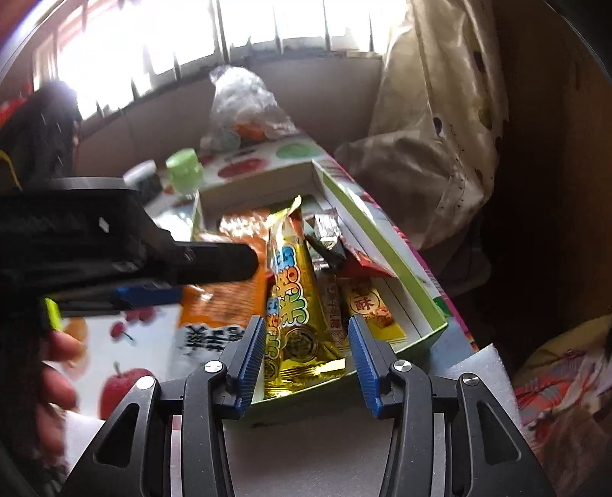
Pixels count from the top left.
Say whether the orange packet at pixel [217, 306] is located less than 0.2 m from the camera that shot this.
Yes
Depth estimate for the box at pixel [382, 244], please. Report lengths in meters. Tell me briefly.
From the lens, the box at pixel [382, 244] is about 0.169 m away.
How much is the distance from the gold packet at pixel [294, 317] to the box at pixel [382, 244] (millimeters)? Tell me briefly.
From the gold packet at pixel [294, 317] to the box at pixel [382, 244] it is 90 mm.
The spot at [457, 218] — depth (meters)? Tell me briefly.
The distance from the camera to the spot at [457, 218] is 0.443 m.
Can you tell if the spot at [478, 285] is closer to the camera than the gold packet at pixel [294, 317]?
No
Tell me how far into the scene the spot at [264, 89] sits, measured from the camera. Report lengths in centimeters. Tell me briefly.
The spot at [264, 89] is at a depth of 38.6 cm.
